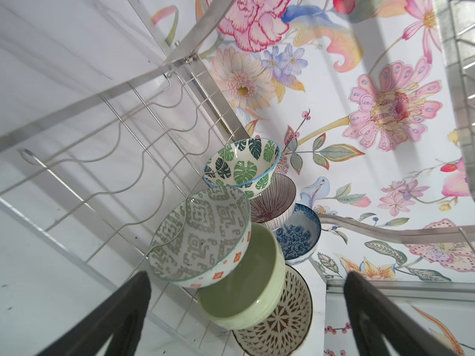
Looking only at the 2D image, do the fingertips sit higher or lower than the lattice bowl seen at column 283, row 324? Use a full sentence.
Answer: The fingertips are higher in the 2D image.
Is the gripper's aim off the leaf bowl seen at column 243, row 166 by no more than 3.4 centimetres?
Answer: no
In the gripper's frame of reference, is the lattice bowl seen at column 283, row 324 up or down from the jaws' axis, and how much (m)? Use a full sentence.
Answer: The TCP, moving up or down in the tool frame to center on the lattice bowl seen at column 283, row 324, needs to go 0.186 metres down.
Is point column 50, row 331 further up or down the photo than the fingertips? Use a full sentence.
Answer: Point column 50, row 331 is further down in the photo.
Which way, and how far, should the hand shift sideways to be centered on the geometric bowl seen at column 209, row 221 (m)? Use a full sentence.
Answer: The lateral offset of the geometric bowl seen at column 209, row 221 from the gripper fingertips is 0.047 metres to the left.
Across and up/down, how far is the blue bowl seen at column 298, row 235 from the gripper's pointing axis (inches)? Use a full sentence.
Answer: In the gripper frame, pointing the fingers straight at the blue bowl seen at column 298, row 235 calls for a shift of 4.2 inches to the right and 7.7 inches down.
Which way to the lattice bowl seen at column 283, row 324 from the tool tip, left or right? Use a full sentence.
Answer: For alignment with the lattice bowl seen at column 283, row 324, the direction of travel is right.
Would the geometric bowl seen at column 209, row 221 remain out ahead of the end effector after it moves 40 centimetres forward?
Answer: no
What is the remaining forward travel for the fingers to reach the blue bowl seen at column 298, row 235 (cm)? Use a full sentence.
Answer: Moving straight along its axis, the tool tip reaches the level of the blue bowl seen at column 298, row 235 after 23.1 centimetres.
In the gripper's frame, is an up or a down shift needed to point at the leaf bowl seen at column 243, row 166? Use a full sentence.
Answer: To aim directly at the leaf bowl seen at column 243, row 166, the end effector must shift, in its own frame, down.
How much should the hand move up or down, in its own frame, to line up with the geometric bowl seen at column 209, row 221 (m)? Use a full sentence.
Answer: The up/down move of the end effector in its own frame that lines it up with the geometric bowl seen at column 209, row 221 is 0.094 metres down.
